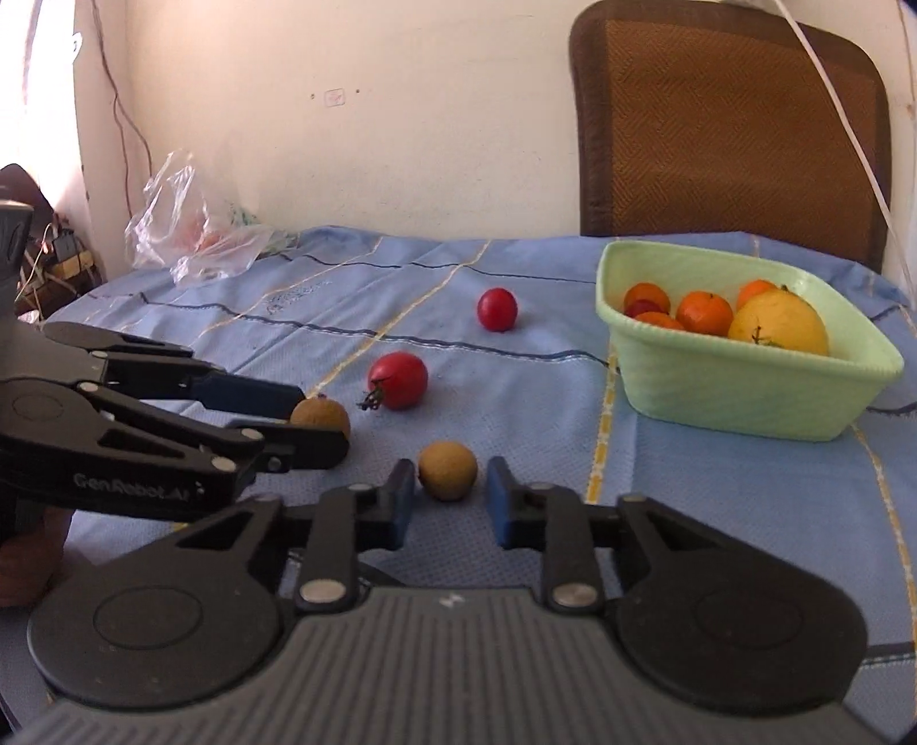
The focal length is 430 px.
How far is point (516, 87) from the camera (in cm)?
39.9
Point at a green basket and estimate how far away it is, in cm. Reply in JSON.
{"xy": [745, 396], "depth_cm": 15.5}
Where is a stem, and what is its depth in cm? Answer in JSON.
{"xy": [375, 393], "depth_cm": 20.4}
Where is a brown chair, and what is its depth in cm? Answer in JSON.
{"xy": [728, 121], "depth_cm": 30.8}
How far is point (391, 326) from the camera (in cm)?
30.6
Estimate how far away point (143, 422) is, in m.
0.111
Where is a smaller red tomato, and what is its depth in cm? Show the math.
Position in the image: (497, 308)
Edges: (497, 287), (497, 332)
Span in the image = 332 - 287 = 45 px
Physical span ~ 3.0 cm
Distance from the camera = focal length * physical span / span in the image = 430 * 3.0 / 45 = 28.7 cm
